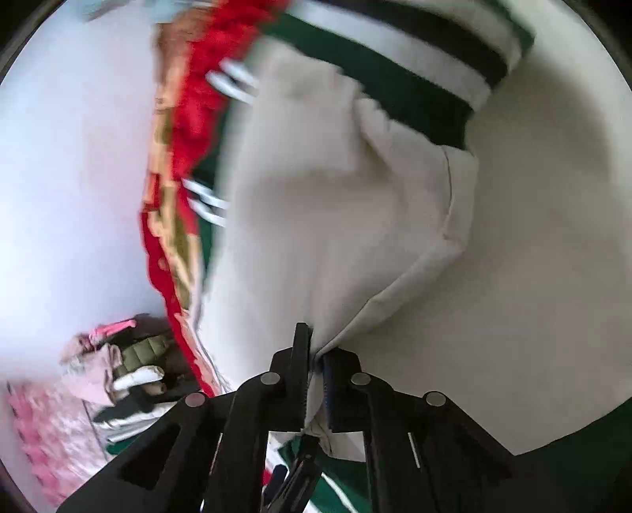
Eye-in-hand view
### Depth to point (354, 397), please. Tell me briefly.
Roughly 7.1 cm.

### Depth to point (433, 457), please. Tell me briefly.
Roughly 4.2 cm.

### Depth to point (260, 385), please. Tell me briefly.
Roughly 7.1 cm.

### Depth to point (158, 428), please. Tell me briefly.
Roughly 4.8 cm.

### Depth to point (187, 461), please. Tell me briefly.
Roughly 4.0 cm.

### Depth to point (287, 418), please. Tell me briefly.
Roughly 6.4 cm.

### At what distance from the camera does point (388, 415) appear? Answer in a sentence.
Its depth is about 5.7 cm.

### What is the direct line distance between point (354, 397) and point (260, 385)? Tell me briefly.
approx 3.0 cm

